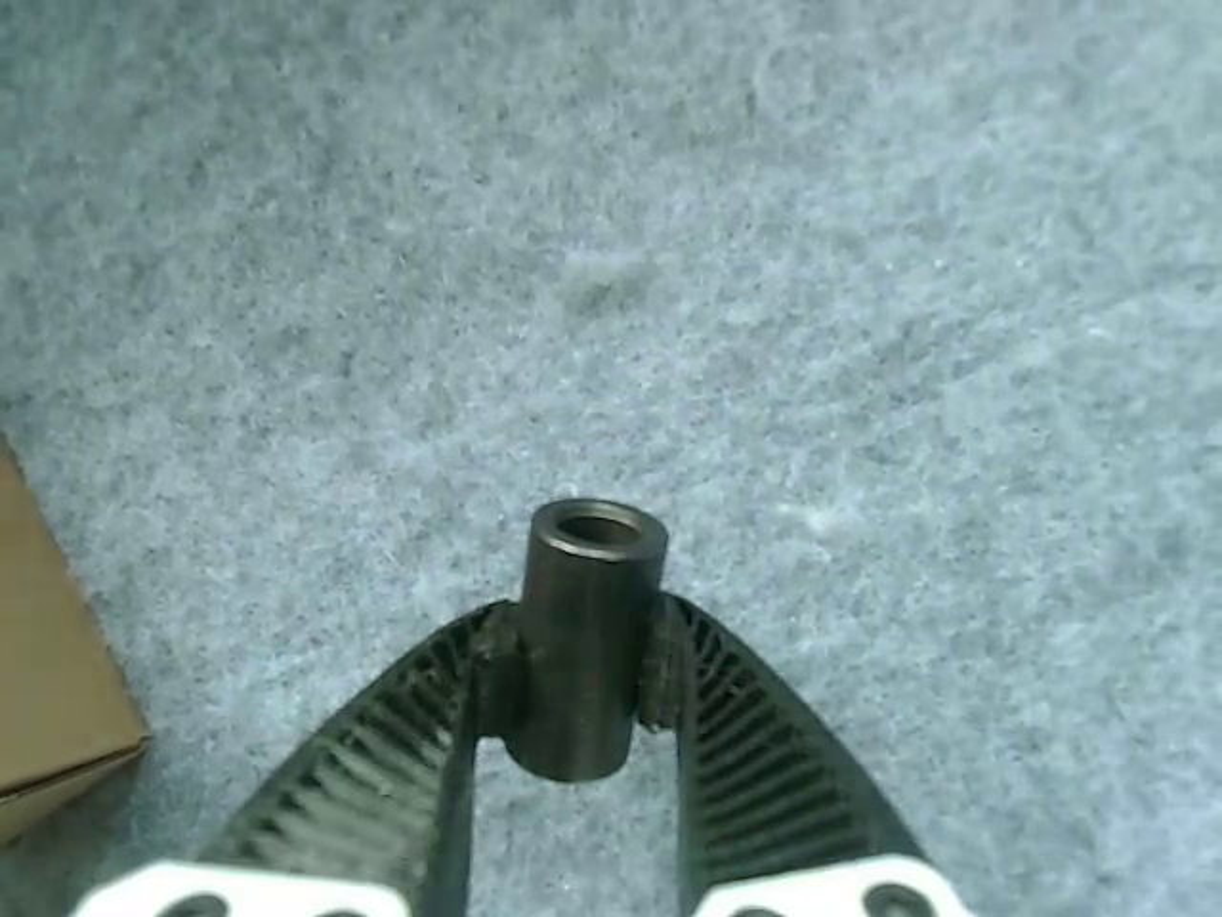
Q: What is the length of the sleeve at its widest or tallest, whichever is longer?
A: 3.7 centimetres
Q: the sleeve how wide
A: 1.7 centimetres
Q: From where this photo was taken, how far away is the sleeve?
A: 10.2 centimetres
